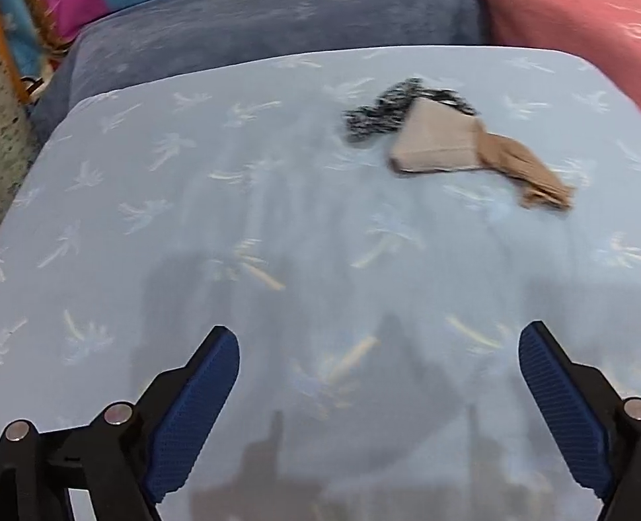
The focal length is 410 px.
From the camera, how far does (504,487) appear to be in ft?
0.515

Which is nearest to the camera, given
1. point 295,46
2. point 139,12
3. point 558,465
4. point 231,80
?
point 558,465

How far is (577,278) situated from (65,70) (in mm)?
907

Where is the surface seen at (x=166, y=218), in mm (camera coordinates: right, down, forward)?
(-116, -29, 288)

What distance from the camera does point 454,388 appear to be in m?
0.192

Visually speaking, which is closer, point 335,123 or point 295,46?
point 335,123

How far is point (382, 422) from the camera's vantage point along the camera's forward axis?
0.188 m

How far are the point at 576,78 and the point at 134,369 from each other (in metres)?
0.491

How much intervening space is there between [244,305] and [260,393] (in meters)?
0.055

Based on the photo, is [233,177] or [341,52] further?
[341,52]

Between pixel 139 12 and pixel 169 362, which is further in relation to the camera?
pixel 139 12

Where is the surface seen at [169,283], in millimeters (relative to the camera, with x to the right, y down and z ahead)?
(-99, 17, 253)

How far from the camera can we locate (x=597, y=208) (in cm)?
24.4

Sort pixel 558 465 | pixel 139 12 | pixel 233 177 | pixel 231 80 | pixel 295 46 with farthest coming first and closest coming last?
pixel 139 12, pixel 295 46, pixel 231 80, pixel 233 177, pixel 558 465

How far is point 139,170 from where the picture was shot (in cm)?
33.0

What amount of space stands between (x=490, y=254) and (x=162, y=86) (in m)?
0.399

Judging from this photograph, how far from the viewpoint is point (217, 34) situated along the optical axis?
19.59 inches

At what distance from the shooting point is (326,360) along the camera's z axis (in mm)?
211

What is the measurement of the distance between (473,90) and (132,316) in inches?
13.68

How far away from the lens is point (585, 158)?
0.903ft

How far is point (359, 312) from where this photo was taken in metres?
0.226

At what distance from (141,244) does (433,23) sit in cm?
58.8

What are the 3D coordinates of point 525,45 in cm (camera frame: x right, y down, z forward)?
(32.6, -34.5, 53.0)
